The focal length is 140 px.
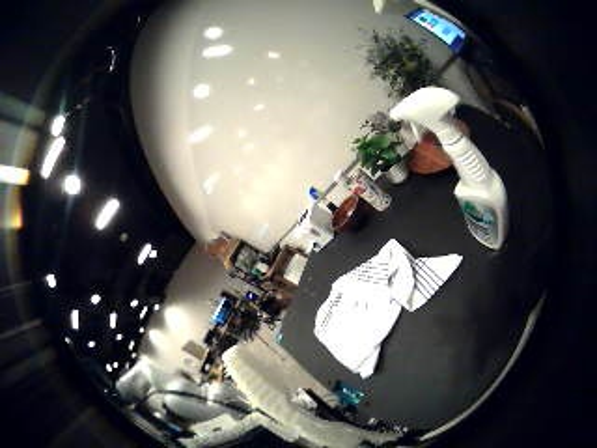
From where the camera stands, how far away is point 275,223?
1548 mm

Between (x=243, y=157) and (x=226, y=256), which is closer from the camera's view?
(x=243, y=157)

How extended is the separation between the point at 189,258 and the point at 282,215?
6.320 meters

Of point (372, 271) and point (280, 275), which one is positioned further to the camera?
point (280, 275)

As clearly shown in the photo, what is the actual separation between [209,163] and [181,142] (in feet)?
2.634

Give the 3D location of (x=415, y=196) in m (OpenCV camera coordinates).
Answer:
(0.382, -0.079, 0.370)

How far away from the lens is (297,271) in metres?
1.308

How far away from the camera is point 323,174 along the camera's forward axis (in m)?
0.867

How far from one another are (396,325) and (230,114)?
125.8cm

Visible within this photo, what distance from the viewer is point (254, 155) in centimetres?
95.9

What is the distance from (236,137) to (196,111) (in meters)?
0.449

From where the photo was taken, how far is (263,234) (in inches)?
74.28

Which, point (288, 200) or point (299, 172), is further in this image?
point (288, 200)

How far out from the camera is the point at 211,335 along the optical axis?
3.863m

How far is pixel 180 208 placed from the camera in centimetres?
327.7

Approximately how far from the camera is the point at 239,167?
1.102 m

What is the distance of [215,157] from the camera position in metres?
1.122

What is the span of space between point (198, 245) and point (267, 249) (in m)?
5.429

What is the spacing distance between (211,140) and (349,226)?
123.0cm

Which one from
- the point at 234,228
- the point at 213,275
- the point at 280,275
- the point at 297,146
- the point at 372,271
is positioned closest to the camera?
the point at 372,271

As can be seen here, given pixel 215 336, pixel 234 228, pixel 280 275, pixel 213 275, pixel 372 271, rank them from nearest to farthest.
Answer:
pixel 372 271
pixel 280 275
pixel 234 228
pixel 215 336
pixel 213 275

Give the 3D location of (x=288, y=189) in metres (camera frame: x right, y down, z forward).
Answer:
(-0.066, -0.249, 1.093)

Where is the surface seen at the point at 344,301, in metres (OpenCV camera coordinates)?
(0.148, 0.249, 0.394)
